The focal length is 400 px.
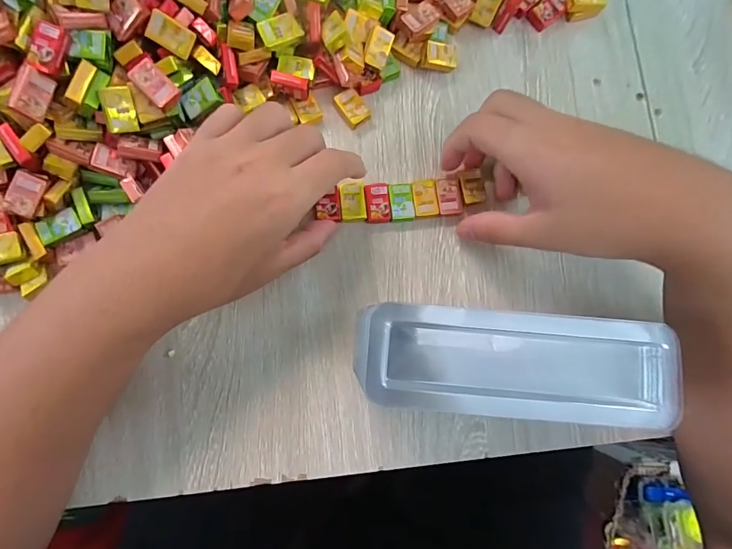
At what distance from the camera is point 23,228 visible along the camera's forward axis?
0.241 meters

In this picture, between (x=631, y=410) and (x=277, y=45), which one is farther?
(x=277, y=45)

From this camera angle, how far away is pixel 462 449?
0.273 meters

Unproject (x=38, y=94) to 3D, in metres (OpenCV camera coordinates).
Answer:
(-0.188, -0.103, 0.216)

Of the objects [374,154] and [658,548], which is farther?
[658,548]

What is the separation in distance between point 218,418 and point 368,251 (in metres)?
0.150

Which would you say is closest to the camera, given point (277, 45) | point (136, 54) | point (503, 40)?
point (136, 54)

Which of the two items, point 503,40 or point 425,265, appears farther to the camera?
point 503,40

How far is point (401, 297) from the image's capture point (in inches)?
11.09

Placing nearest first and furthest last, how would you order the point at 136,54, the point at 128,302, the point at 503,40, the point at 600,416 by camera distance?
the point at 128,302 → the point at 600,416 → the point at 136,54 → the point at 503,40

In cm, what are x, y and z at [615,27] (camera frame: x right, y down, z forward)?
(19.4, -19.3, 32.9)

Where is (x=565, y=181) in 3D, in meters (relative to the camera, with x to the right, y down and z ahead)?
(0.102, -0.048, 0.216)

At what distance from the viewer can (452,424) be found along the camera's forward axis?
0.274m

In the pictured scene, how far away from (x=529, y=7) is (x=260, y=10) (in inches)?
8.01

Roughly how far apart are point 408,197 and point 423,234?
2.8cm

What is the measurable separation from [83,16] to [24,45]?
36mm

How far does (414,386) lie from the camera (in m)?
0.214

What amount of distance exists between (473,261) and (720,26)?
0.285 m

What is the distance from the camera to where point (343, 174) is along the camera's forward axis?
22.6 cm

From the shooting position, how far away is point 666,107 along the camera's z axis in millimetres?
327

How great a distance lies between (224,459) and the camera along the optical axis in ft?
0.831

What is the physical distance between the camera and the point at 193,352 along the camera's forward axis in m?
0.260

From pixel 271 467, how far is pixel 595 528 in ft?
2.020
